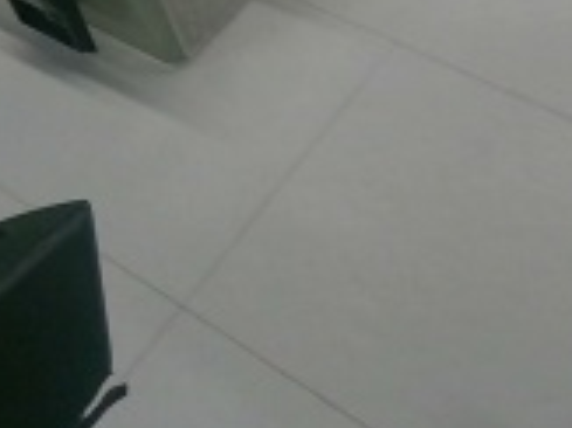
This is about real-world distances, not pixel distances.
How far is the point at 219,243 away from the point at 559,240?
0.083 meters

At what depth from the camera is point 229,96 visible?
0.214 metres

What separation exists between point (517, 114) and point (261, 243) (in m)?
0.074

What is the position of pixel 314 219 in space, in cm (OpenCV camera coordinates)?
(0.8, 0.1, 19.0)

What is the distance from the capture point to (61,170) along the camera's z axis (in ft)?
0.701

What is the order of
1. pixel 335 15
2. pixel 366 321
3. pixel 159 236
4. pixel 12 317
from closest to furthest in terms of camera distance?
pixel 12 317, pixel 366 321, pixel 159 236, pixel 335 15

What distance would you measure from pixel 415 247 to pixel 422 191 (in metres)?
0.016

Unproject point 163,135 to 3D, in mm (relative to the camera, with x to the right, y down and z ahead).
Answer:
(-32, -21, 212)

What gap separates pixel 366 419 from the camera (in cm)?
16.5

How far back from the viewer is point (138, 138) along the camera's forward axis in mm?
214

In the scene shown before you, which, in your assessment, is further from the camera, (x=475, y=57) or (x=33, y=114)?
(x=33, y=114)

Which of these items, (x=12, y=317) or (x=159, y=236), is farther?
(x=159, y=236)

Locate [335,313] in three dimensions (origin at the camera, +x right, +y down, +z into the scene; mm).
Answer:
(12, 23, 178)

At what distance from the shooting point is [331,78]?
0.210 meters

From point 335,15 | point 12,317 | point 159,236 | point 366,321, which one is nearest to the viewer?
point 12,317

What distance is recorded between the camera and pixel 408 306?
17.4 cm

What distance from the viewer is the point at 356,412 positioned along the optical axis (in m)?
0.166

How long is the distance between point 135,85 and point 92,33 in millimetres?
26

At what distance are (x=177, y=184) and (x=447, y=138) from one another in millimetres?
71

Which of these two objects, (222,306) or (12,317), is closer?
(12,317)

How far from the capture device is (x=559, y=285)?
169 millimetres

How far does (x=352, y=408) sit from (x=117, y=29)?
12.3cm

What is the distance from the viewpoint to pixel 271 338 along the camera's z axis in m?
0.178
